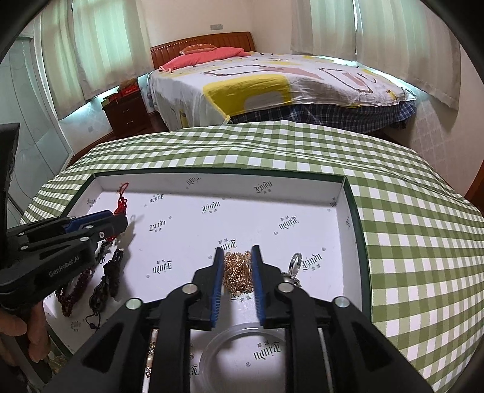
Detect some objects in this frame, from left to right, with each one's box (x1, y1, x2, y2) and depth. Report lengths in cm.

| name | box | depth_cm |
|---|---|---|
| white box | [44, 168, 371, 377] | 18.1 |
| black braided bracelet | [85, 249, 124, 330] | 12.8 |
| brown wooden nightstand | [103, 91, 151, 138] | 156.8 |
| bed | [148, 32, 416, 133] | 41.7 |
| red pillow | [159, 47, 251, 71] | 145.1 |
| clear bangle bracelet | [199, 323, 285, 393] | 9.1 |

